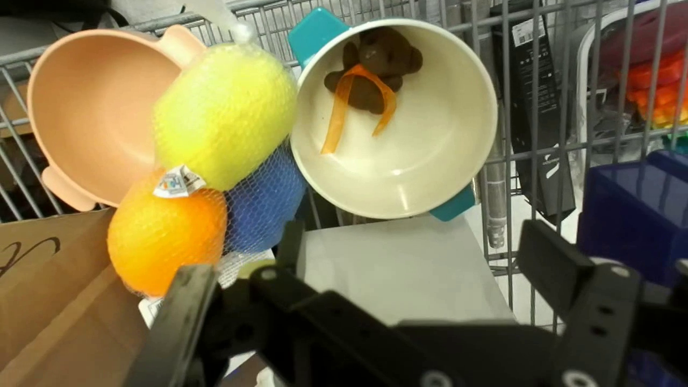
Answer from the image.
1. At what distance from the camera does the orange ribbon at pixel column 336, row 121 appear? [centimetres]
27.5 centimetres
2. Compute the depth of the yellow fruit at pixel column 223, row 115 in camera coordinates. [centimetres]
19.2 centimetres
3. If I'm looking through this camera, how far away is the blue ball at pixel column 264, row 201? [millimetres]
240 millimetres
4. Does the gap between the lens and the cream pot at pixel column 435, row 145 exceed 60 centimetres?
Nope
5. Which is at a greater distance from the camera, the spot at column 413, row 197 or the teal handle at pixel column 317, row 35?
The spot at column 413, row 197
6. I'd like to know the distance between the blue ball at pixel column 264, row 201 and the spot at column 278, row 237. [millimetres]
38 millimetres
